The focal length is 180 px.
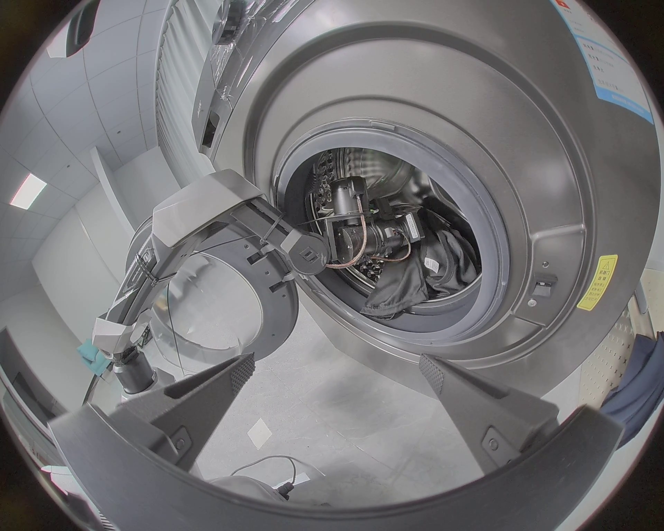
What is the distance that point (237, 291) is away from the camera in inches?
14.06

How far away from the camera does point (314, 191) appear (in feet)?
0.966

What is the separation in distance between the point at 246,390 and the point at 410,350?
743 mm

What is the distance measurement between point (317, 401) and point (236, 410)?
0.410 m

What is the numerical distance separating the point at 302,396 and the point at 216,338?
369mm

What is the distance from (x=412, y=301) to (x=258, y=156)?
1.155 ft

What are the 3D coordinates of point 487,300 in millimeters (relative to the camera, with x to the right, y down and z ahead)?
(144, 33, 133)

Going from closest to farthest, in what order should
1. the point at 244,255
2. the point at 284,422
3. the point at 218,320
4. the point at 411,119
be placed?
1. the point at 411,119
2. the point at 244,255
3. the point at 218,320
4. the point at 284,422

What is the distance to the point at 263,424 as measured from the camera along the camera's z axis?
49.9 centimetres

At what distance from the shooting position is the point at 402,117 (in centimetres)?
9.6

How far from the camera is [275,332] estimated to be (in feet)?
1.376

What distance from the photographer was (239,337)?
1.366 feet

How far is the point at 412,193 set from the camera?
396mm

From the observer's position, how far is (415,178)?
0.361 meters

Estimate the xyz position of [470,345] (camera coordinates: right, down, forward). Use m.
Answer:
(0.185, 0.107, 0.191)

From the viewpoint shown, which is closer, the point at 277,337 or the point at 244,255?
the point at 244,255

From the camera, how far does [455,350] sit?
0.218 m

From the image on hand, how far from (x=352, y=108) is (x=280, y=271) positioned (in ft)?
1.001

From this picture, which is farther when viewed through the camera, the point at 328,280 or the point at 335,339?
the point at 335,339

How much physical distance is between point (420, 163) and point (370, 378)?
0.608 m

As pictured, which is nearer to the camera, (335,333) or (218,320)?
(218,320)

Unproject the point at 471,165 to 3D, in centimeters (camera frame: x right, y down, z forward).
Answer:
(8.8, -6.3, 8.7)

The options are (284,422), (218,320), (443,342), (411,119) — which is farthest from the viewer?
(284,422)
